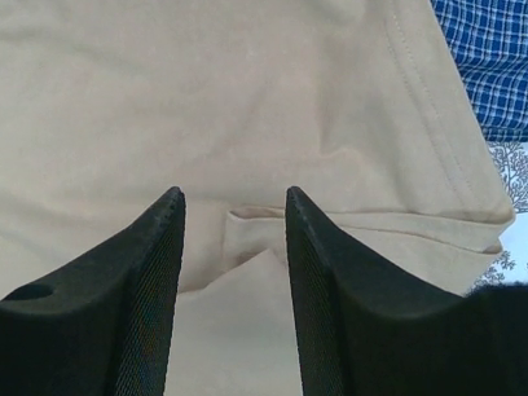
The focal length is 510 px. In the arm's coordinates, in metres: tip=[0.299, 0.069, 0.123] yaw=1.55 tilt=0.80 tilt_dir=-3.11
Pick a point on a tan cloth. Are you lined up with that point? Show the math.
Tan cloth: pixel (89, 13)
Spot straight below the gripper: (249, 155)
Offset right in the picture ≈ -0.081 m
Offset up in the picture ≈ 0.071 m
Picture right, in the arm's axes = (cos(yaw), sin(yaw)) = (cos(1.55), sin(1.55)) = (0.021, 1.000)
Picture up, in the arm's axes = (-sin(yaw), cos(yaw)) = (-1.000, 0.021)
Move = offset right × picture right + offset up × picture up = -0.081 × (0.021, 1.000) + 0.071 × (-1.000, 0.021) = (-0.073, -0.080) m
Goal = tip + move = (0.299, 0.069) + (-0.073, -0.080) = (0.226, -0.011) m
Length of the move = √((-0.073)² + (-0.080)²) = 0.108 m
Lined up (within 0.02 m)? 0.108 ≥ 0.02, so no
